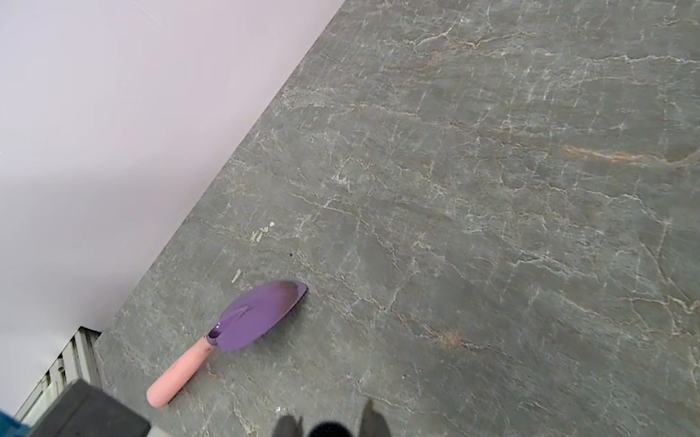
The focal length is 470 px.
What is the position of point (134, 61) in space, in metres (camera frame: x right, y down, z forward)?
(-0.272, -0.186, 0.566)

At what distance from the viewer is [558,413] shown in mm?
317

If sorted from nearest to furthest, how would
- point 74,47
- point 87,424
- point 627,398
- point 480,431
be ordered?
point 87,424
point 627,398
point 480,431
point 74,47

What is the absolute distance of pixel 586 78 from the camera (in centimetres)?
39.6

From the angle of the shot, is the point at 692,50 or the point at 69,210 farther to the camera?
the point at 69,210

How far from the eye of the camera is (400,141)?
48.5 centimetres

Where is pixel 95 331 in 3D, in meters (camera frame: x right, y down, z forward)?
(-0.377, 0.153, 0.693)

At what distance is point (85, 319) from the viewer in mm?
676

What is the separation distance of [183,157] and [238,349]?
282 millimetres

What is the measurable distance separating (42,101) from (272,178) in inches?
11.15

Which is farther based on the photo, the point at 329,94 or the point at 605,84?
the point at 329,94

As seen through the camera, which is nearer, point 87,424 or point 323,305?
point 87,424

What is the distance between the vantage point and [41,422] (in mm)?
118

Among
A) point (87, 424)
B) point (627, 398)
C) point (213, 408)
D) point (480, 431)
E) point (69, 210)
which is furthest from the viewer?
point (69, 210)

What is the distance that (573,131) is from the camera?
384mm

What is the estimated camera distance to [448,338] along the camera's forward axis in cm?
37.7

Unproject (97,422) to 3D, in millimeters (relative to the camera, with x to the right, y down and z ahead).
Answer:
(-66, 49, 125)

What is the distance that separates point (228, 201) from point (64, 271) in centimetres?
24.4

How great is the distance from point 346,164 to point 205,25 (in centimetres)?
27.3

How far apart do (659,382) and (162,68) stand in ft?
1.908

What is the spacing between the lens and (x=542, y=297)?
34.9 cm

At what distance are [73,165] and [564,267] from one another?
0.560m

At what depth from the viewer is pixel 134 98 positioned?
583 millimetres
